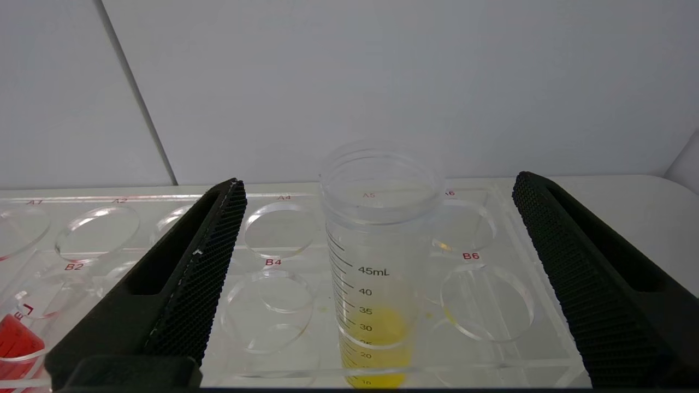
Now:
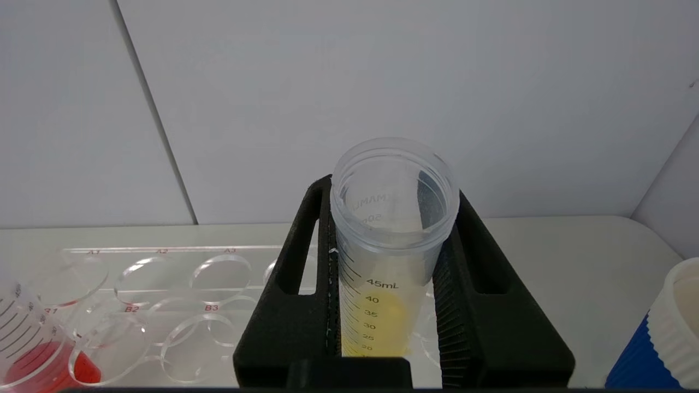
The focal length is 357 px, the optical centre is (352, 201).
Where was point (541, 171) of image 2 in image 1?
[569, 118]
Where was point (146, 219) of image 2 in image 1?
[104, 167]
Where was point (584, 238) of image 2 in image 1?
[612, 198]
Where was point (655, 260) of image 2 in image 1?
[696, 222]
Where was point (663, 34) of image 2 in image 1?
out of view
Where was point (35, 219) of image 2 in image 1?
out of view
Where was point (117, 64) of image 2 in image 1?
out of view
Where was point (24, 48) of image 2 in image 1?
out of view
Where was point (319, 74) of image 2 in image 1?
out of view
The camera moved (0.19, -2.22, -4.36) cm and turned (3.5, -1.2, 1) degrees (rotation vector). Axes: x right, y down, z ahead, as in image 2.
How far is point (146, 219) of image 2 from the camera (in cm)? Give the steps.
In image 1: (104, 167)
Lens distortion: small
Without the rotation = (104, 167) rotated by (-3.5, 1.2, -1) degrees = (115, 193)
Parallax in x = 115 - 146 = -31 px
Pixels from centre = 115 - 352 = -237 px
Depth = (focal length * move right - pixels from centre * move ahead) / parallax = (357 * 0.19 - (-237) * (-4.36)) / (-31) = (67.83 - 1033.32) / (-31) = -965.49 / (-31) = 31.1 cm
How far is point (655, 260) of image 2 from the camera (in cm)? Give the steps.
In image 1: (696, 222)
Lens distortion: small
Without the rotation = (696, 222) rotated by (-3.5, 1.2, -1) degrees = (713, 238)
Parallax in x = 713 - 655 = 58 px
Pixels from centre = 713 - 352 = 361 px
Depth = (focal length * move right - pixels from centre * move ahead) / parallax = (357 * 0.19 - 361 * (-4.36)) / 58 = (67.83 - (-1573.96)) / 58 = 1641.79 / 58 = 28.3 cm
